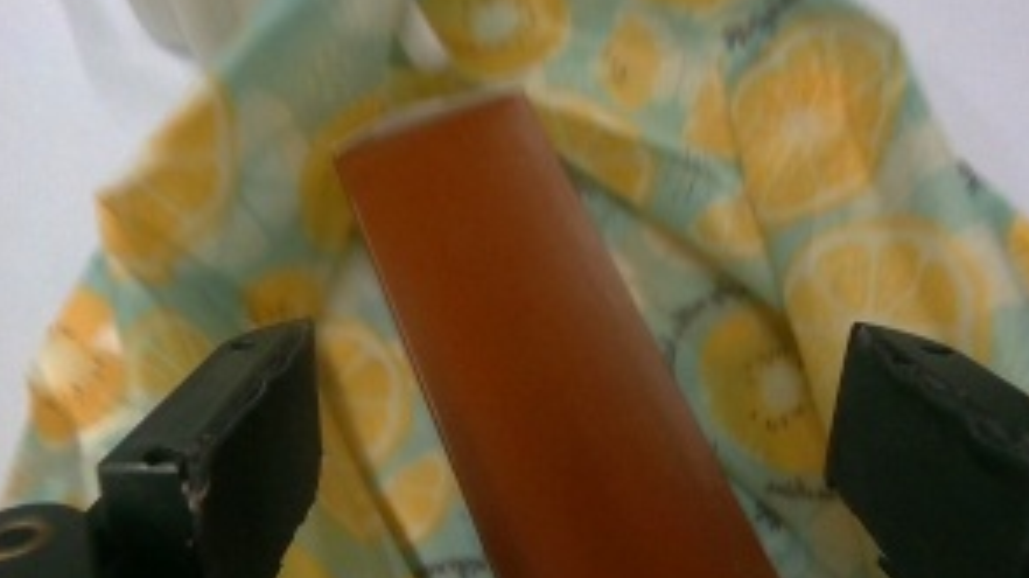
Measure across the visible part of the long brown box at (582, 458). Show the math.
Physical size ≈ 4.6 cm
Opposite edges: (475, 512), (684, 407)
Size in pixels = √((684 − 475)² + (512 − 407)²) = 234 px
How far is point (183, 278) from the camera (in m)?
0.158
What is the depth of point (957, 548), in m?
0.075
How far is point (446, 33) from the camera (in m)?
0.220
